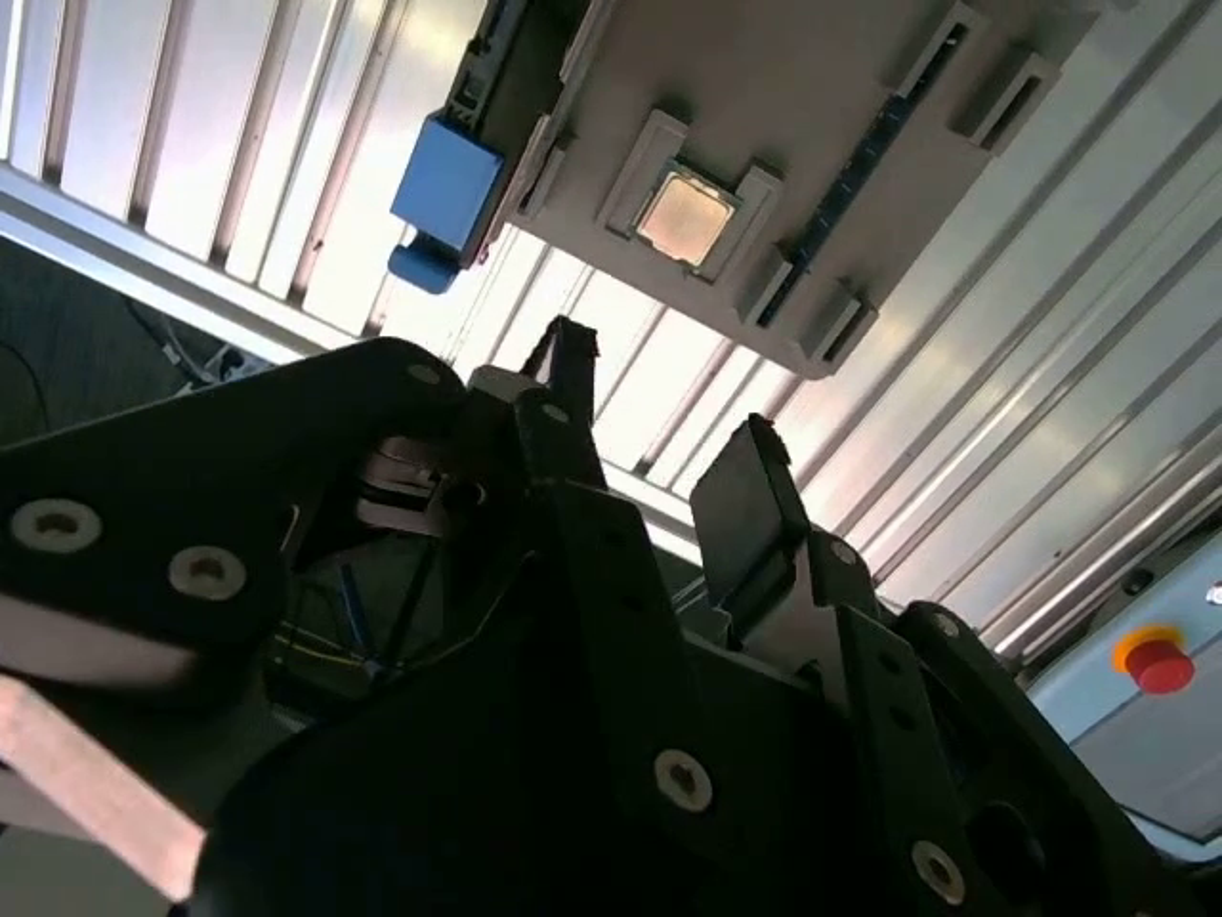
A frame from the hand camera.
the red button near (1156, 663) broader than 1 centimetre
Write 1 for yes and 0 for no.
1
